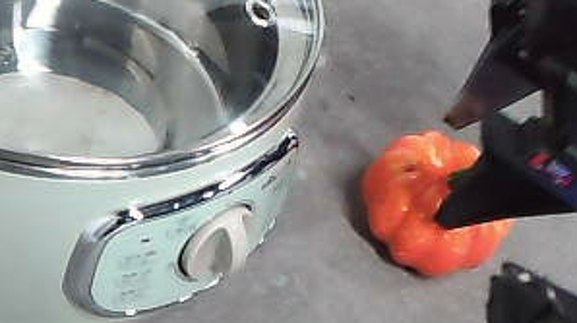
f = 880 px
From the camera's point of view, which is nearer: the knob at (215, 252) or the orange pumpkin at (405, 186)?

The knob

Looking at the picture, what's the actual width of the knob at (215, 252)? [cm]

3.3 centimeters

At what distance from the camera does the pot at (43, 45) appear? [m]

0.524 meters

